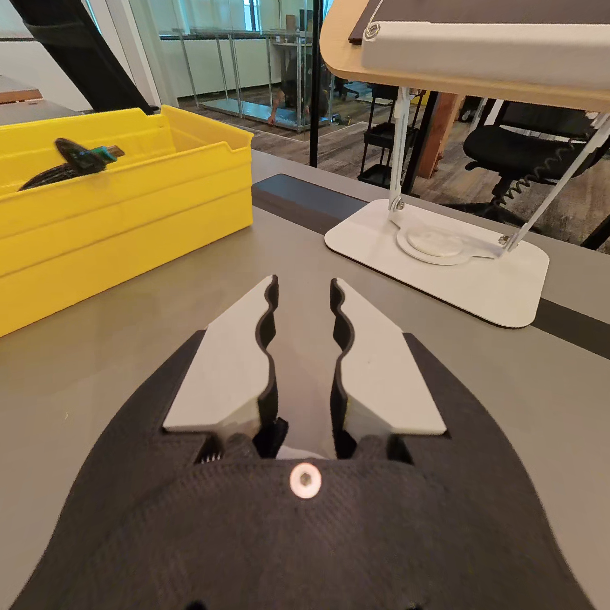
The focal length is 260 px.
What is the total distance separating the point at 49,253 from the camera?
0.20m

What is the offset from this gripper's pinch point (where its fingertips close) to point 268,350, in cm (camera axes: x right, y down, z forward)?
(-3.0, 5.2, 5.7)

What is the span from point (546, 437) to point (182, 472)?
0.726ft

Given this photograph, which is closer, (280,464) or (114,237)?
(280,464)

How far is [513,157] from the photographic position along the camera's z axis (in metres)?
1.16

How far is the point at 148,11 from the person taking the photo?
3.46 meters

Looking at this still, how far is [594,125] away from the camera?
166 mm

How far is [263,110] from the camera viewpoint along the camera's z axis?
380.8 centimetres

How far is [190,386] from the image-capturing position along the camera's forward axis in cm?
7.3

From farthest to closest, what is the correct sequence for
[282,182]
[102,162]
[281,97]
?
[281,97] > [282,182] > [102,162]

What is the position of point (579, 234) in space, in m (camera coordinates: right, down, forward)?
(1.824, -0.468, 1.704)

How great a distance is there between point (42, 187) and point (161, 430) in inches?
8.36

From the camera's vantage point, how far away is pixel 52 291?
8.58 inches

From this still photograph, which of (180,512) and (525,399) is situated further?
(525,399)

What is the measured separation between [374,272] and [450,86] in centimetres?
15.8

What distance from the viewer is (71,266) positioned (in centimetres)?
21.5

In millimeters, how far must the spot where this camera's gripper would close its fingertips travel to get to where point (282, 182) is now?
352

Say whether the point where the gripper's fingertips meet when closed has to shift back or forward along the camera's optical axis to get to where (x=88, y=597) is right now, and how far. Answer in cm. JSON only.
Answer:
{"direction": "back", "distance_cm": 11.6}

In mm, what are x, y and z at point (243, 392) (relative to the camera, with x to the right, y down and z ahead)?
(-17, 24, 71)

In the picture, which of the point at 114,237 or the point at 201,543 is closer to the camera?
the point at 201,543

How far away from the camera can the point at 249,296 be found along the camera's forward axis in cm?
11.3

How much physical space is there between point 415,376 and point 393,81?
247mm

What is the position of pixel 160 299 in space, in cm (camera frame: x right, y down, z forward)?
(-13.9, -0.5, 24.7)

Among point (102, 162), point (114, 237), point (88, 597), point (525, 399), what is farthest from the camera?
point (114, 237)

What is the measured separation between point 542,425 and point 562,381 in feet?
0.16

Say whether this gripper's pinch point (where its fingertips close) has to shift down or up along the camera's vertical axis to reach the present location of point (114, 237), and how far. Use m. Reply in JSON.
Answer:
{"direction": "up", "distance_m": 0.045}

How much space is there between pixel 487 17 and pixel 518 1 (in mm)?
17
